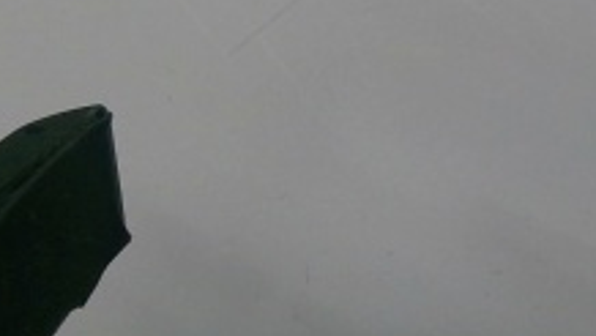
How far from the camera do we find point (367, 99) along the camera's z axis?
0.195 metres

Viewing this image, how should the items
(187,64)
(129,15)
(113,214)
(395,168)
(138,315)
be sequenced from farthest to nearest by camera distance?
(129,15) → (187,64) → (395,168) → (138,315) → (113,214)

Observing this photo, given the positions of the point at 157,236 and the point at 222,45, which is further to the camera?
the point at 222,45

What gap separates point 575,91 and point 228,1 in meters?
0.136

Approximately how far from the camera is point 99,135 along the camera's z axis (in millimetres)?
85

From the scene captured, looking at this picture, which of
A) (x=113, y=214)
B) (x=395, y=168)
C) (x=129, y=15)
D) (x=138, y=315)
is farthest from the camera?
(x=129, y=15)

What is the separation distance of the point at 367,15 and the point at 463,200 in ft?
0.314

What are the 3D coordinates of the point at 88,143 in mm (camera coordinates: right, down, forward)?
(-28, -4, 83)

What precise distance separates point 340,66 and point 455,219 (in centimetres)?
7.3

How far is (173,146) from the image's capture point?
0.184 m

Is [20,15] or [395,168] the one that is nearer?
[395,168]

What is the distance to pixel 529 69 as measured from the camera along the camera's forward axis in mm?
203

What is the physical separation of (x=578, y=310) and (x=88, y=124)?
119 mm

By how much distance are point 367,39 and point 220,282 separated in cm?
11.0

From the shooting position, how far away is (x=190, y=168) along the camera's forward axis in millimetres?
177

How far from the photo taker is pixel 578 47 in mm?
211

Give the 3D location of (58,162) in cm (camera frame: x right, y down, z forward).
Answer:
(-2.9, -0.1, 7.7)

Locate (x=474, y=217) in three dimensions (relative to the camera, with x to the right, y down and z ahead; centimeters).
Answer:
(4.8, 1.3, 16.1)

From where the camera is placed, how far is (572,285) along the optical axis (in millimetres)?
146

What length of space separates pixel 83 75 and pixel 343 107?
8.9cm

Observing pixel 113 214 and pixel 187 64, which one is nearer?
pixel 113 214

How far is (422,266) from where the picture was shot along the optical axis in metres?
0.152

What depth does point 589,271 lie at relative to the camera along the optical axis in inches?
5.84
